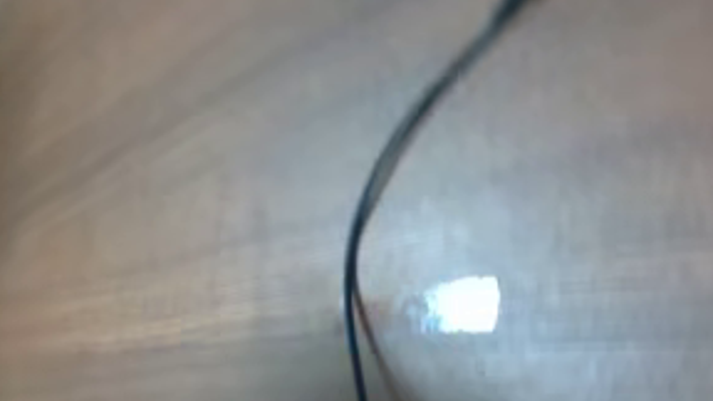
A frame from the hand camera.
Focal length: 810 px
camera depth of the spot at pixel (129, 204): 21.4 inches
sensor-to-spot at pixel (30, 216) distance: 26.1 inches
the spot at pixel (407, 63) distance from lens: 15.0 inches
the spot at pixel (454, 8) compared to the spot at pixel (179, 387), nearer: the spot at pixel (454, 8)
